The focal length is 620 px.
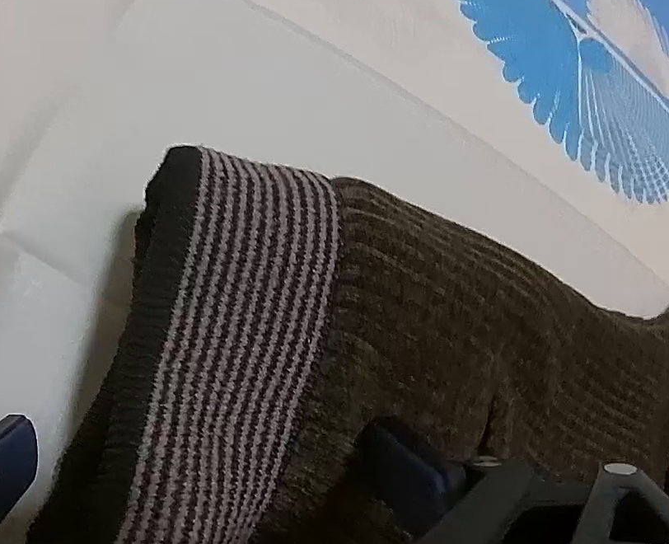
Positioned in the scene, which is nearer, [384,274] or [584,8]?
[384,274]

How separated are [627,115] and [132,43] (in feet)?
1.143

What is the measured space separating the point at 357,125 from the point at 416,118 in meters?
0.036

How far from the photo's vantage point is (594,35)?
1.371 feet

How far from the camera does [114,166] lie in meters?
0.185

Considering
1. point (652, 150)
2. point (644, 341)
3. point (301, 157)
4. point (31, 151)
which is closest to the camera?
point (31, 151)

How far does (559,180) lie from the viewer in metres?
0.316

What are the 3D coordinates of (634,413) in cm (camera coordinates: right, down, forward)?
(14.1, 6.2, 25.4)

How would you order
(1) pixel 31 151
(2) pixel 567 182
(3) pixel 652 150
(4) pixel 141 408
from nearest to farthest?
(4) pixel 141 408 < (1) pixel 31 151 < (2) pixel 567 182 < (3) pixel 652 150

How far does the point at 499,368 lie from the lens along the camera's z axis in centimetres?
19.1

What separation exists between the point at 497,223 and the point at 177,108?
151 millimetres

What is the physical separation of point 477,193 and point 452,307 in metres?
0.117

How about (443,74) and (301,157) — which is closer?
(301,157)

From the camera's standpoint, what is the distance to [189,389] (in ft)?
0.418

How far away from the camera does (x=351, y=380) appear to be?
0.483 feet

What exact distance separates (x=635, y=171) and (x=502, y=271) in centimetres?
24.8

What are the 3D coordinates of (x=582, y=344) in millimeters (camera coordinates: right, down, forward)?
(102, 28, 236)

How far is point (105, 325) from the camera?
0.169 metres

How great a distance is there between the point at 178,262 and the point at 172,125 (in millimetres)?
87

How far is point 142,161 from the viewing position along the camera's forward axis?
191 millimetres

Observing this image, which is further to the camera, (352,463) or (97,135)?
(97,135)

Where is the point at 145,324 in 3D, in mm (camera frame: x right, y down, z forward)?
(-41, 12, 130)

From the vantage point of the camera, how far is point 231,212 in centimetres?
13.8
